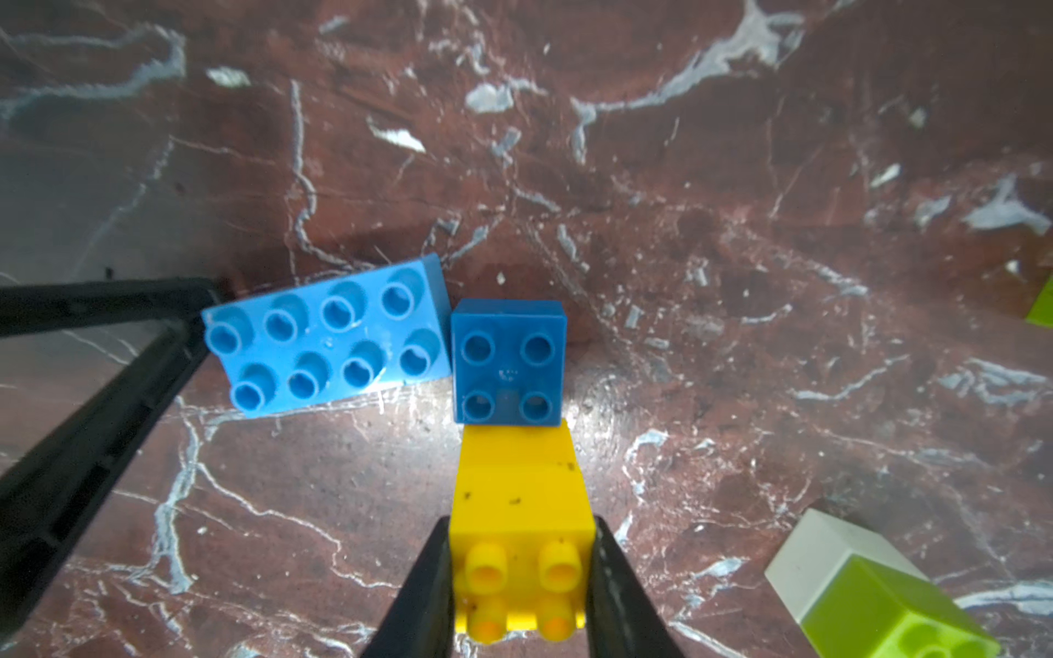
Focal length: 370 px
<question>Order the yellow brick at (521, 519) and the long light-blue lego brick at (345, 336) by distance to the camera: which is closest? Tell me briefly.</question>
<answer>The yellow brick is in front.</answer>
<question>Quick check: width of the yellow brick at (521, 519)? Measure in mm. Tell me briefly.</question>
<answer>It measures about 31 millimetres.</answer>
